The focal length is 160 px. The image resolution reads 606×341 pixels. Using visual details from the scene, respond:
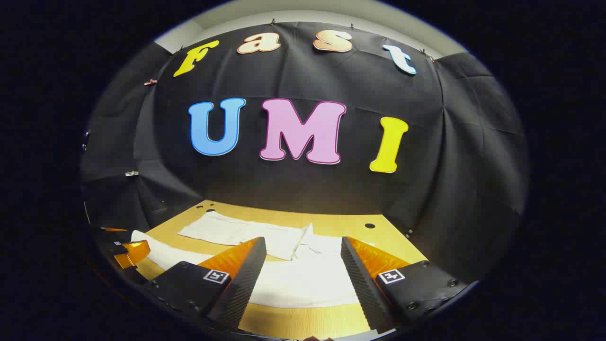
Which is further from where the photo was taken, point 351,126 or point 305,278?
point 351,126

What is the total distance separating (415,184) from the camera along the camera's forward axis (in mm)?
685

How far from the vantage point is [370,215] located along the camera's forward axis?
767 mm

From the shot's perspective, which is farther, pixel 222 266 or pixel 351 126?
pixel 351 126

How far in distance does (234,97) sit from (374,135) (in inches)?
25.46

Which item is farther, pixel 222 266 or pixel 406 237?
pixel 406 237

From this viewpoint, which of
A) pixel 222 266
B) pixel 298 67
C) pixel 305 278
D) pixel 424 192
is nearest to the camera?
pixel 222 266

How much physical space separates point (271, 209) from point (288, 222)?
0.477 ft

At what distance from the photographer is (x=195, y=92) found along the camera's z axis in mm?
500

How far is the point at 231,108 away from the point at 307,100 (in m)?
0.33

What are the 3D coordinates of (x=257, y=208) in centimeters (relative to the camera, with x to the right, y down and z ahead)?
(-24.7, 20.9, 77.7)

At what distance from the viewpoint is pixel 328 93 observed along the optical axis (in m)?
0.54

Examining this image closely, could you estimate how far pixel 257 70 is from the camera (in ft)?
1.62

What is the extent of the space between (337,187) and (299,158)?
239mm

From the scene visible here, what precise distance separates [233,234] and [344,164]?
22.96 inches

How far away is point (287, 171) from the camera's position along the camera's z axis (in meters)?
0.68

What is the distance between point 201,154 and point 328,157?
0.62 meters

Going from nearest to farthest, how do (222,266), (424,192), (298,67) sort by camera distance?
(222,266), (298,67), (424,192)

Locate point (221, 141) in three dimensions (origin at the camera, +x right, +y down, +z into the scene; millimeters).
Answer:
(-374, -169, 607)

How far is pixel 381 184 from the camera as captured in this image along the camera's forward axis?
2.288 feet

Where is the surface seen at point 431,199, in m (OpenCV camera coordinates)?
(0.764, 0.170, 0.653)

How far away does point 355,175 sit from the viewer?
67.9cm

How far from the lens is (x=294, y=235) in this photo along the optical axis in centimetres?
56.8
